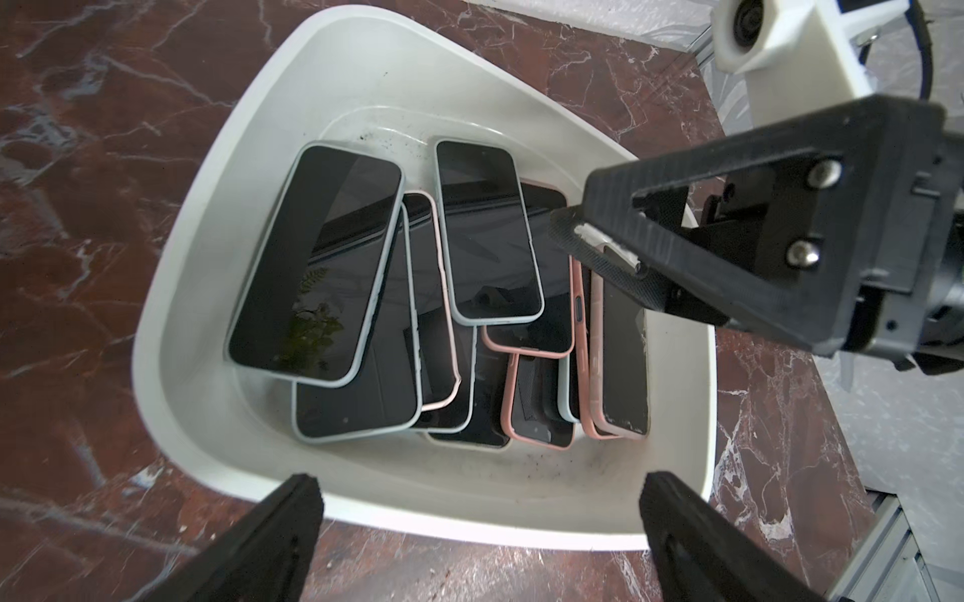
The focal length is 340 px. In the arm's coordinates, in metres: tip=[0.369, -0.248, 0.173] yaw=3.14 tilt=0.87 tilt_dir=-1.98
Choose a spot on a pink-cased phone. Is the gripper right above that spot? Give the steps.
Pink-cased phone: at (493, 345)
Spot straight below the gripper: (383, 446)
Gap right in the image ≈ 0.068 m
Gap up in the image ≈ 0.064 m
Image right, in the arm's axes = (cos(yaw), sin(yaw)) = (cos(3.14), sin(3.14)) = (-1.000, 0.002)
Image up, in the arm's axes = (-sin(yaw), cos(yaw)) = (-0.002, -1.000)
Move = gap right × image right + gap up × image up = 0.068 × (-1.000, 0.002) + 0.064 × (-0.002, -1.000) = (-0.068, -0.064) m
New position = tip + move = (0.369, -0.248) + (-0.068, -0.064) = (0.301, -0.312) m
Length of the move = √((-0.068)² + (-0.064)²) = 0.093 m
Lined up (within 0.02 m)? 0.093 ≥ 0.02, so no
